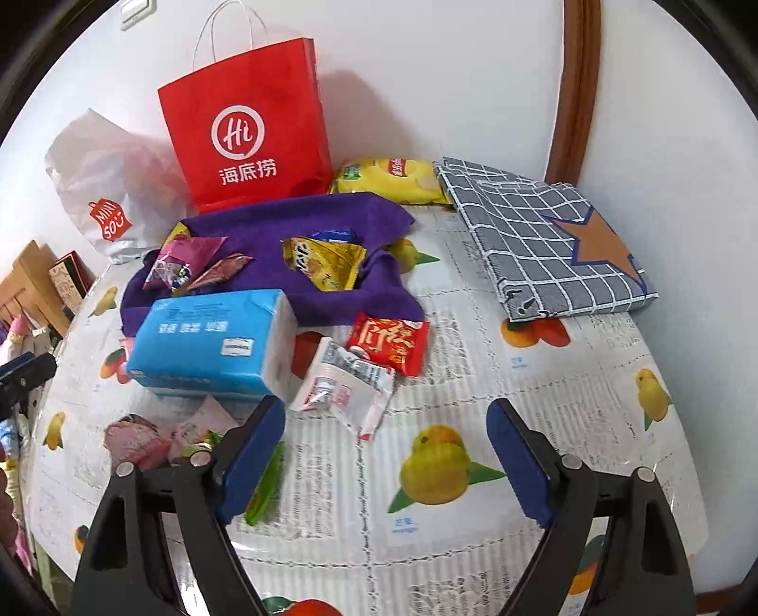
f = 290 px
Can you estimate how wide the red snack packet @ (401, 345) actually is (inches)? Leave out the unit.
1.6
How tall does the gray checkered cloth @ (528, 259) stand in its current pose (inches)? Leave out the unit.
2.2
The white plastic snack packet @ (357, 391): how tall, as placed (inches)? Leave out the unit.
1.1
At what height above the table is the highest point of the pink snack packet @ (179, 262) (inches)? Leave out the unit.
2.5
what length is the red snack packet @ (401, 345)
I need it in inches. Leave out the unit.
2.6
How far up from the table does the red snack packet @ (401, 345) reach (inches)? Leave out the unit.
0.9
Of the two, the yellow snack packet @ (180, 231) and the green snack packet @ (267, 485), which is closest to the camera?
green snack packet
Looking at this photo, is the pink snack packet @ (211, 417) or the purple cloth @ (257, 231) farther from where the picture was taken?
purple cloth
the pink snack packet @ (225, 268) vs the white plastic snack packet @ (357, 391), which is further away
pink snack packet
